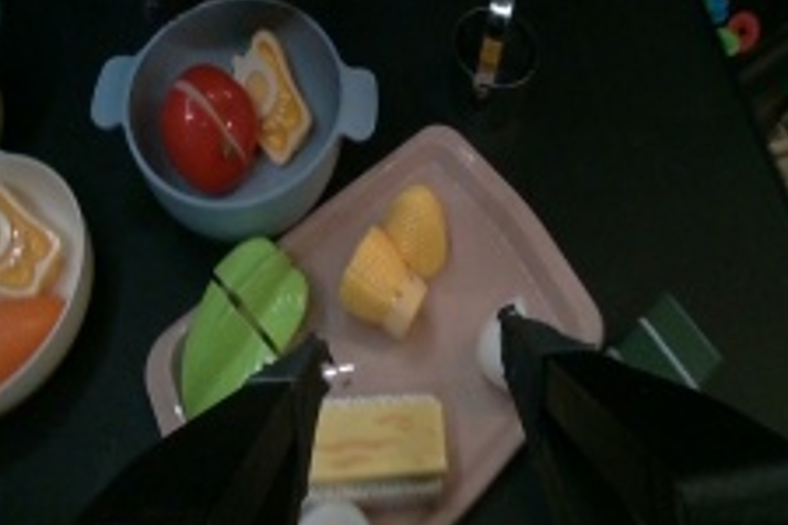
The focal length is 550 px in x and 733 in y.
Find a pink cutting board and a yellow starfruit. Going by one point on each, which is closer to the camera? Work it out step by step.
Pink cutting board: at (485, 232), depth ≈ 35.9 cm
Yellow starfruit: at (394, 257), depth ≈ 31.5 cm
Comparison: 31.5 < 35.9
Answer: yellow starfruit
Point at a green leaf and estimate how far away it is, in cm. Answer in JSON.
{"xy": [250, 313], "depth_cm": 28.7}
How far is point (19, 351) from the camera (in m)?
0.283
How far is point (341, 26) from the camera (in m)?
0.424
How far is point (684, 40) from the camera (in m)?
0.439
